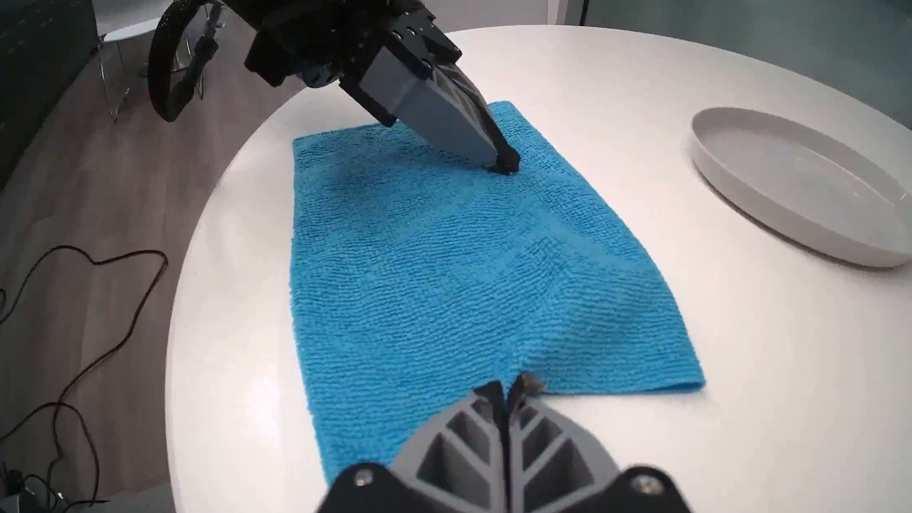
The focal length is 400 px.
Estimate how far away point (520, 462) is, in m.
0.08
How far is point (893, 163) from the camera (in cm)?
35.9
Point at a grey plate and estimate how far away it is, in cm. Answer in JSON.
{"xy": [812, 188], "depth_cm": 26.7}
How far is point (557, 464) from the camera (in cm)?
8.2
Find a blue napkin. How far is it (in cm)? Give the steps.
Location: (443, 277)
Opposite edges: (292, 315), (628, 229)
Size in pixels = sqrt((628 - 292)^2 + (315 - 229)^2) = 347 px
Actual size ≈ 14.8 cm
Distance = focal length * actual size / size in pixels = 400 * 14.8 / 347 = 17.1 cm
